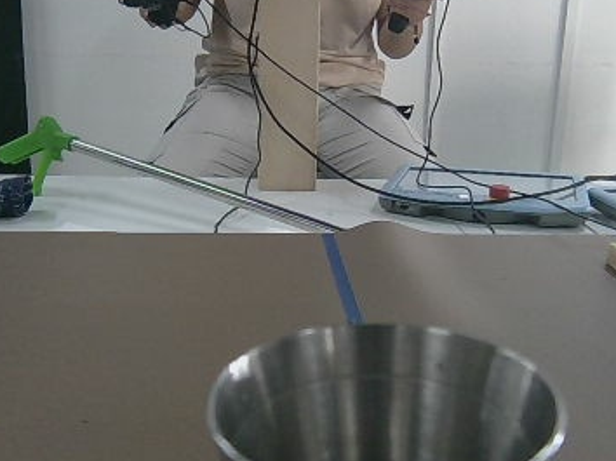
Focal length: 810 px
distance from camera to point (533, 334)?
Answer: 49.7 cm.
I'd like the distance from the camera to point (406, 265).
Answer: 62.1 cm.
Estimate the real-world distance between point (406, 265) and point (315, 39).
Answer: 70.9 cm.
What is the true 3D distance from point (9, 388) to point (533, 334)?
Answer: 30.3 cm.
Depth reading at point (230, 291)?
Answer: 55.9 cm.
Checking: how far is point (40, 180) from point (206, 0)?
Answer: 75.9 cm.
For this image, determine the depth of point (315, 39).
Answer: 124.9 cm.
